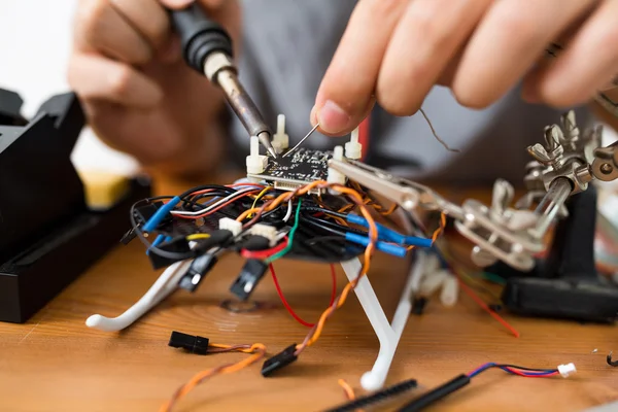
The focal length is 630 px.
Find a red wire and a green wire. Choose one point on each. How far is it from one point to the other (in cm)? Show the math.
Red wire: pixel (217, 207), depth ≈ 27.6 cm
Green wire: pixel (288, 237), depth ≈ 25.3 cm
Difference across the image ≈ 3.4 cm
Depth difference = 27.6 − 25.3 = 2.3 cm
Distance = √(difference across the image² + depth difference²) = √(3.4² + 2.3²) = 4.1 cm
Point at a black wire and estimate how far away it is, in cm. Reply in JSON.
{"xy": [335, 226], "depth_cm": 27.2}
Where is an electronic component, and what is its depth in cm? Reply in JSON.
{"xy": [296, 170], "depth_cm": 28.9}
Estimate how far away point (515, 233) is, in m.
0.233
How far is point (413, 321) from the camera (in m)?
0.312
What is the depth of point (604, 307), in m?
0.310
